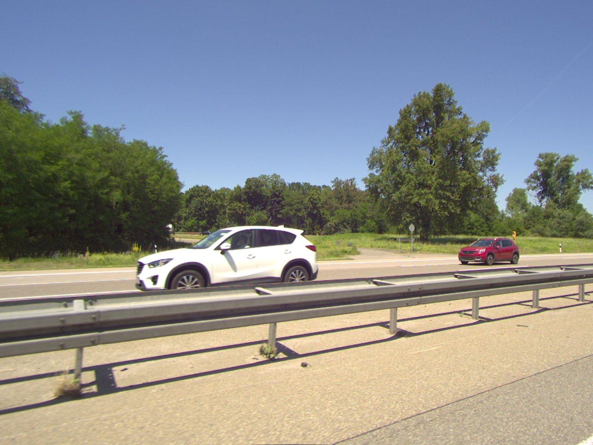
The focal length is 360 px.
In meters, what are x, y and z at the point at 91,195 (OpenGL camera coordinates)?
(-23.30, 2.99, -41.51)

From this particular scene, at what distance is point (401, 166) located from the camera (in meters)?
51.7

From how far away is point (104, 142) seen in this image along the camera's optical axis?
134 feet

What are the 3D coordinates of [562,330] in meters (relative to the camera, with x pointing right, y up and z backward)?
(4.01, -1.56, -5.51)

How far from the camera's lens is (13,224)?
102 ft

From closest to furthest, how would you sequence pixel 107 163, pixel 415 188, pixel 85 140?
pixel 85 140, pixel 107 163, pixel 415 188

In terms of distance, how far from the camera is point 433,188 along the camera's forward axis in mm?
48864

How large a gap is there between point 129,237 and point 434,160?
42.2 meters

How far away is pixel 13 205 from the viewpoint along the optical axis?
100 ft

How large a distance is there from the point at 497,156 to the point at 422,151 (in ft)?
34.5

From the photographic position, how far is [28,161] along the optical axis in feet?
103

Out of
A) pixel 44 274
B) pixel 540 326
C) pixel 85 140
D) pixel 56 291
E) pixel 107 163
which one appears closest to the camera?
pixel 540 326

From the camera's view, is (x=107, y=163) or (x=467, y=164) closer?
(x=107, y=163)

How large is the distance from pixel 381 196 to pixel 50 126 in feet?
146

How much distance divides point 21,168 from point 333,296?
35.7 metres

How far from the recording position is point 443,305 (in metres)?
7.17

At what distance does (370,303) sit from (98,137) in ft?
142

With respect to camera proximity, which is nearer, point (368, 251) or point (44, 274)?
point (368, 251)

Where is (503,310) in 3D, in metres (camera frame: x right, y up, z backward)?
(3.86, -1.57, -6.79)

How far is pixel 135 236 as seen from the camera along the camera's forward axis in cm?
4666

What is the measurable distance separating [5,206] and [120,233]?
52.0ft

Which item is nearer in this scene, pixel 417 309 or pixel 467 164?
pixel 417 309

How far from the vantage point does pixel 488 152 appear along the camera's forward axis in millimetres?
52175
